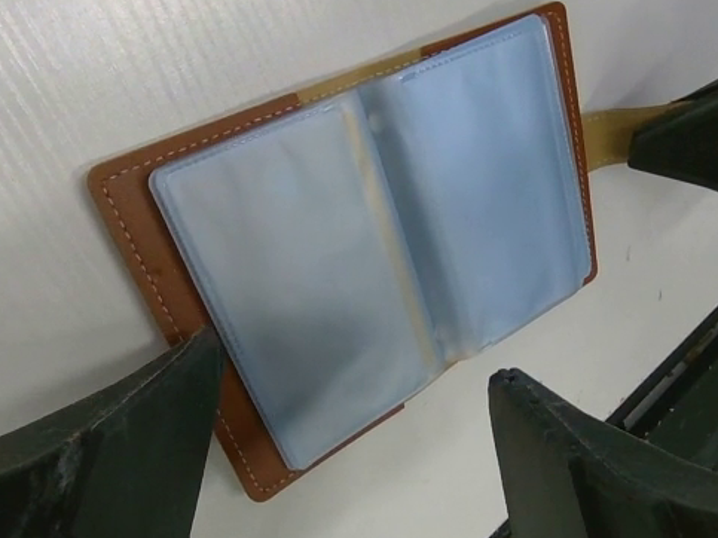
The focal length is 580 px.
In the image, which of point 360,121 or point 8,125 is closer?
point 8,125

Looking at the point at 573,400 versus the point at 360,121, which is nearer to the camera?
the point at 360,121

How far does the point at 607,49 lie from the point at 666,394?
183mm

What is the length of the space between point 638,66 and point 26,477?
0.248m

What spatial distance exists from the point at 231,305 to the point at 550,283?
118mm

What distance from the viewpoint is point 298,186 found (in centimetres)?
15.9

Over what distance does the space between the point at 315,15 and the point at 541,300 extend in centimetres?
12.2

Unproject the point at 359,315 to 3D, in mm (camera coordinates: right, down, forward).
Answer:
(0, 14, 172)

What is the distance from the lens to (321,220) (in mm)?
163

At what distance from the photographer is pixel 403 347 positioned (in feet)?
0.599

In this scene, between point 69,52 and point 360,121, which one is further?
point 360,121

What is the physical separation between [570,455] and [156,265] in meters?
0.108

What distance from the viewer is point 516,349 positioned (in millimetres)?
225

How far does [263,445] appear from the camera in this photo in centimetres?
16.9

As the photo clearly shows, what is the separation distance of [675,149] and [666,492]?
0.167 m

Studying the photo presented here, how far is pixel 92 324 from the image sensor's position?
0.145 meters

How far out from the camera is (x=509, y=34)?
0.605ft

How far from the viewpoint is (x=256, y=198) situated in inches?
6.09

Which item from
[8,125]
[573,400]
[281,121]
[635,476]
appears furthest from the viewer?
[573,400]

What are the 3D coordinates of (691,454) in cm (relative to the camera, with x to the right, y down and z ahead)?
(18.9, 10.5, 31.5)

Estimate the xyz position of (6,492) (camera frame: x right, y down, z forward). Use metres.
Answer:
(-0.042, 0.027, 0.068)

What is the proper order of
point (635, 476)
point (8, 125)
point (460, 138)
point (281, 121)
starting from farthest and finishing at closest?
1. point (460, 138)
2. point (281, 121)
3. point (8, 125)
4. point (635, 476)

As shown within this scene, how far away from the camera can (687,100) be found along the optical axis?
205 mm
